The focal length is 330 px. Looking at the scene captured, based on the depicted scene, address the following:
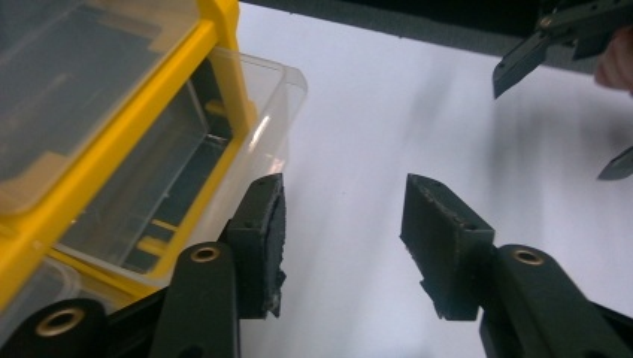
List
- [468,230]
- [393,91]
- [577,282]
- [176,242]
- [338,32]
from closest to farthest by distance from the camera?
[468,230] → [176,242] → [577,282] → [393,91] → [338,32]

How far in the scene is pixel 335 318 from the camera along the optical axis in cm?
20.6

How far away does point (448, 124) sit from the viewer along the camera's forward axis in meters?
0.291

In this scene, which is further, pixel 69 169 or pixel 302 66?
pixel 302 66

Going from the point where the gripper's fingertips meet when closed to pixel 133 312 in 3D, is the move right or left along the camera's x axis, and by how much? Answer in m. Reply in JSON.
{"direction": "left", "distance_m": 0.045}

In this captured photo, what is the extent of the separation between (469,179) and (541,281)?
0.717ft

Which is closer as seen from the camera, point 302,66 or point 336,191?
point 336,191

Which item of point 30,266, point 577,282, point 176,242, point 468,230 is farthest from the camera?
point 577,282

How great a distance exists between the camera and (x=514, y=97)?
0.312 m

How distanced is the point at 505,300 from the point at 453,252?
1.4 cm

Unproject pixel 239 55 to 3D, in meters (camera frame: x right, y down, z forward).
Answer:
(-0.041, -0.066, 0.172)

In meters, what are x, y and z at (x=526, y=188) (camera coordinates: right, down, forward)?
(0.169, 0.008, 0.260)

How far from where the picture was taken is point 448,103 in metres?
0.304

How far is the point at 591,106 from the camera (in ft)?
1.020

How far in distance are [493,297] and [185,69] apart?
151mm

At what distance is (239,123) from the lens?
0.220 metres

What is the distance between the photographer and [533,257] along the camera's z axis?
6.8cm

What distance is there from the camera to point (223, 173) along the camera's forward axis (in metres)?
0.225

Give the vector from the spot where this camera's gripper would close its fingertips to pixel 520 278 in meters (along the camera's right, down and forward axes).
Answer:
(0.029, 0.011, -0.052)

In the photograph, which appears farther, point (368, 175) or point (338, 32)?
point (338, 32)

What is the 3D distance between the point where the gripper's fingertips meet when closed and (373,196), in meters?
0.142

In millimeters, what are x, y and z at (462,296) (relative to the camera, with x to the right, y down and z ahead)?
(34, 27, 75)

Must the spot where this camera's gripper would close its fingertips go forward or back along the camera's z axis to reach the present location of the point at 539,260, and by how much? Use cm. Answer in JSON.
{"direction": "back", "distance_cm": 4.7}

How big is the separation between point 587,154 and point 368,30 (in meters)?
0.244

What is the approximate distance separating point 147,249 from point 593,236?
1.037ft

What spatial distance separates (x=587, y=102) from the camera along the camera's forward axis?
314mm
